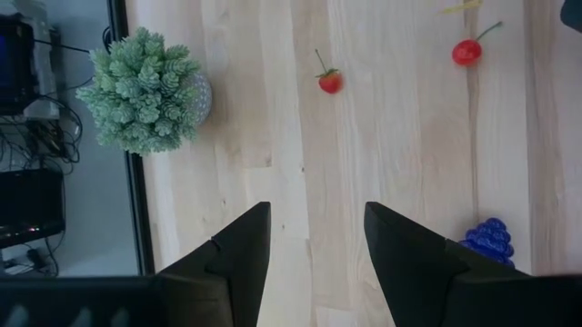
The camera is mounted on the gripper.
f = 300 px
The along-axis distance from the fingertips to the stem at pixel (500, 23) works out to 0.215 m.
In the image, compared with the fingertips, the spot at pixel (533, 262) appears lower.
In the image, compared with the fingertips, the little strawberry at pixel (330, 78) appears higher.
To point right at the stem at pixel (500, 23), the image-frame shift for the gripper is up.
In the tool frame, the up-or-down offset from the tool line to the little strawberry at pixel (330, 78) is 0.035 m up.
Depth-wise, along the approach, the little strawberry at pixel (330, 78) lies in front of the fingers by 0.263 m.
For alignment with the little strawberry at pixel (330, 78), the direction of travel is right.
